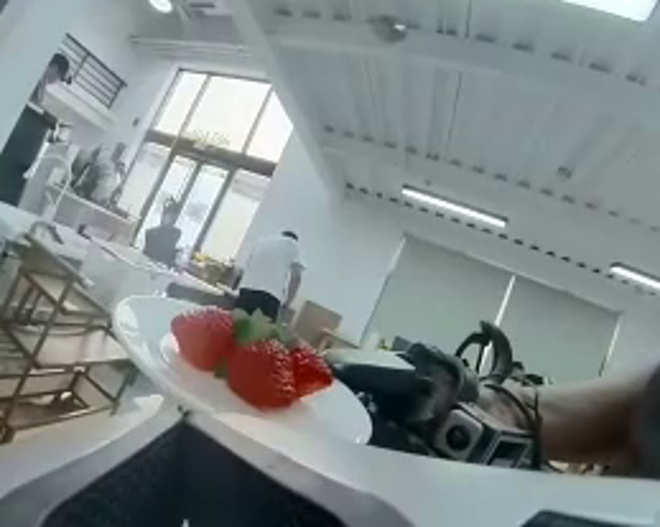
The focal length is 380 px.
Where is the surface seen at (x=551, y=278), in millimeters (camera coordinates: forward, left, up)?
(5357, -3037, -253)

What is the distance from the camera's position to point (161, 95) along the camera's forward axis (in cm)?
573.2

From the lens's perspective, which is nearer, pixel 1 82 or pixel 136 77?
pixel 1 82

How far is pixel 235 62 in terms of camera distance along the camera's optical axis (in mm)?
5644

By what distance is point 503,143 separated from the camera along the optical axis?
3.33 meters

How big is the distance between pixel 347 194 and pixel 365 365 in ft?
18.55

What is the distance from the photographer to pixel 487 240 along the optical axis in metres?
5.57

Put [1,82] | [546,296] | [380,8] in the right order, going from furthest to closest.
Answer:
[546,296]
[380,8]
[1,82]

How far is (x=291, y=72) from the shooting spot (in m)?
3.04

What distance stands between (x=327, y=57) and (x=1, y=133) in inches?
99.98

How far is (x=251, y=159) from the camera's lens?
5589 millimetres

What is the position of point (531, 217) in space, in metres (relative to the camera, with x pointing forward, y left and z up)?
(4.225, -2.184, 0.441)

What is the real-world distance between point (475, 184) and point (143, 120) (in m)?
5.13

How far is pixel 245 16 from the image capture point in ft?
7.45

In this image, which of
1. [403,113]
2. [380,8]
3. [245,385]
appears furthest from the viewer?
[403,113]

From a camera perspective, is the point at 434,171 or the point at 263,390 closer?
the point at 263,390

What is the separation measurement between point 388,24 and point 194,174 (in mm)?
4441

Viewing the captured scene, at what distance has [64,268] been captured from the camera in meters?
0.95

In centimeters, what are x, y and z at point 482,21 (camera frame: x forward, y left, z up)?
(207.7, -98.1, 135.6)

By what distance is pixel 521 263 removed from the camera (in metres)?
5.46

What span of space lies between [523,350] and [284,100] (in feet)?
14.78

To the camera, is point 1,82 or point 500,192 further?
point 500,192

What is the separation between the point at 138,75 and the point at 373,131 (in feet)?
15.45
